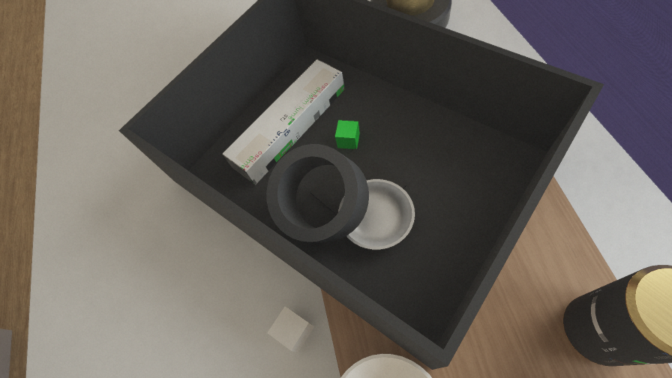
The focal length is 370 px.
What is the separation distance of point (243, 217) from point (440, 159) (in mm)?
263

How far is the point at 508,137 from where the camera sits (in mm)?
476

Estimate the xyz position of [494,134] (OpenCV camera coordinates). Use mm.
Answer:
(204, -70, 481)

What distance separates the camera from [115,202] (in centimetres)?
51.7

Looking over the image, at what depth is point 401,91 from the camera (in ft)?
1.747

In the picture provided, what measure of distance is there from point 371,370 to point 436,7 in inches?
19.71

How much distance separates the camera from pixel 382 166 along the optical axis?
1.579ft

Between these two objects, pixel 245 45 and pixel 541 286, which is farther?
pixel 245 45

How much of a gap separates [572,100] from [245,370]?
1.447 ft

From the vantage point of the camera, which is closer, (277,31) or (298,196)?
(298,196)

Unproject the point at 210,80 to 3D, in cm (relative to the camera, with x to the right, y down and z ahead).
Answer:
(-15.9, -13.7, 47.3)

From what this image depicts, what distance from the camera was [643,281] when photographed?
27.3 centimetres

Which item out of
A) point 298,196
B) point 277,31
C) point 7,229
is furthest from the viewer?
point 7,229

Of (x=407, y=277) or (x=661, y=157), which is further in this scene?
(x=661, y=157)

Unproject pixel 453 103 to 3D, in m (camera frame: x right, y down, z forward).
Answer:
(0.155, -0.113, 0.494)

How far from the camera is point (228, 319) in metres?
0.424

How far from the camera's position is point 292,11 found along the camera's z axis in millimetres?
534

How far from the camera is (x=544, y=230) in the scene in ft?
1.379

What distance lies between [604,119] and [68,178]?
3.382ft

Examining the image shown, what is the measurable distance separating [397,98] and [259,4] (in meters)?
0.221

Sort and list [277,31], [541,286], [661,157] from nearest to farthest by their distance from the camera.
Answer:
[541,286] < [277,31] < [661,157]

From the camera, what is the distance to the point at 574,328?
349mm

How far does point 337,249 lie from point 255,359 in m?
0.148
